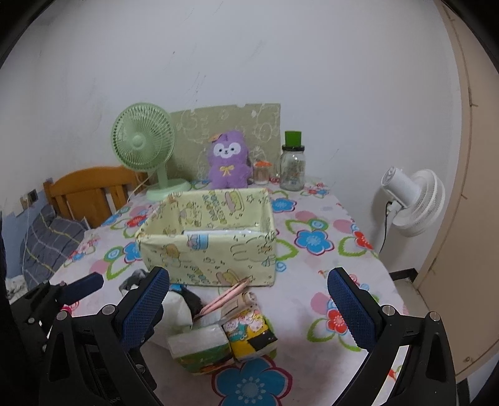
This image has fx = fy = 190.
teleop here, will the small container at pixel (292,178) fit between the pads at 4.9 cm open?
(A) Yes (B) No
(B)
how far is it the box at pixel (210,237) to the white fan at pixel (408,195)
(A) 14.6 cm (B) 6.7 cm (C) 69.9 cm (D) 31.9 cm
(C)
